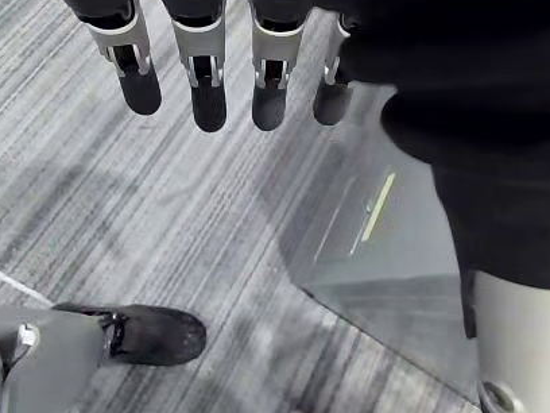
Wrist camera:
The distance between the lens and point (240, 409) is 21.2 inches.
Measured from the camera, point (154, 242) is 21.6 inches away.
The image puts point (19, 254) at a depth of 20.1 inches.
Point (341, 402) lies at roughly 22.5 inches from the camera.
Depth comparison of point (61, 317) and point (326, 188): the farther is point (326, 188).
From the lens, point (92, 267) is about 20.7 inches away.
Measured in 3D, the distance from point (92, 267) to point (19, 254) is 3.3 inches.
